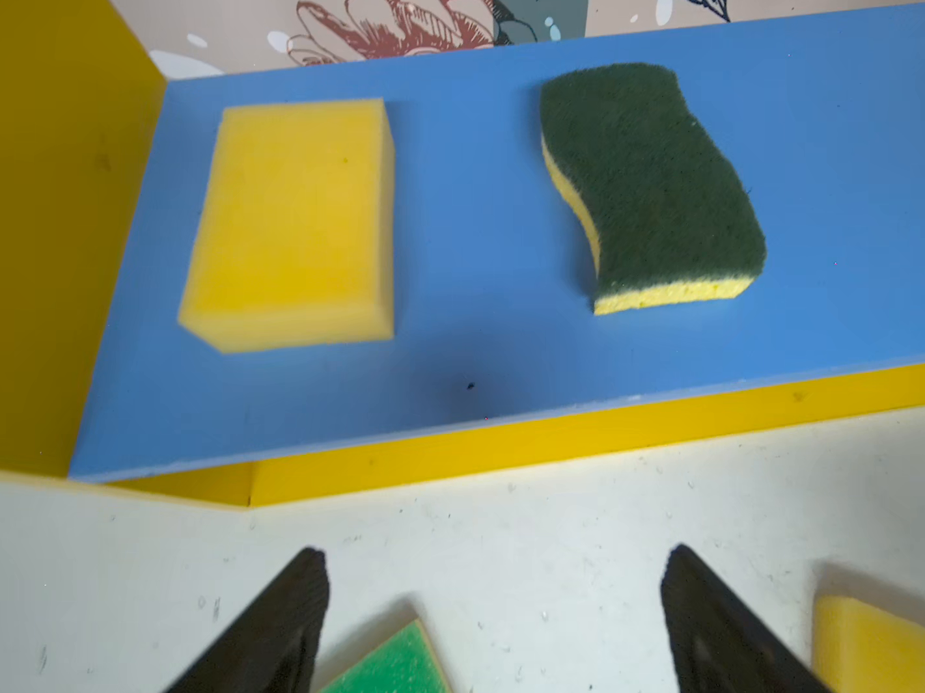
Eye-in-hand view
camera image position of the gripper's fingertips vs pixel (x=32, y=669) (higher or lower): higher
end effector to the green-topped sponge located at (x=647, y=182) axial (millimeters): 123
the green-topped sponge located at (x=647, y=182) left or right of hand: right
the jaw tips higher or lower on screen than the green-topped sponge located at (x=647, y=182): lower
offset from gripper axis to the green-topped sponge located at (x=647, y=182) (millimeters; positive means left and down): [-67, -52]
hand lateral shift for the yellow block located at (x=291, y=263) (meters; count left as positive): +0.071
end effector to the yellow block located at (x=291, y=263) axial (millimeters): 92
